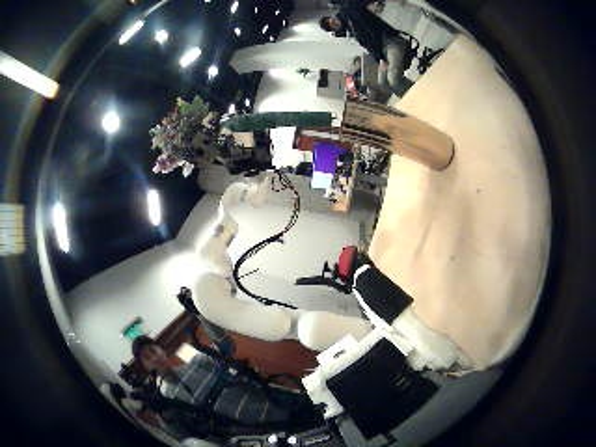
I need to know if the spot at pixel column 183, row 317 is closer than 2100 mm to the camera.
yes
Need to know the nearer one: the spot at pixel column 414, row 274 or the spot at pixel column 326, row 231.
It looks like the spot at pixel column 414, row 274 is nearer.
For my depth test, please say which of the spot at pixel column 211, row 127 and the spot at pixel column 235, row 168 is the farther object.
I'd go with the spot at pixel column 235, row 168.
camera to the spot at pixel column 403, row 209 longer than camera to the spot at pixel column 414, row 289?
yes
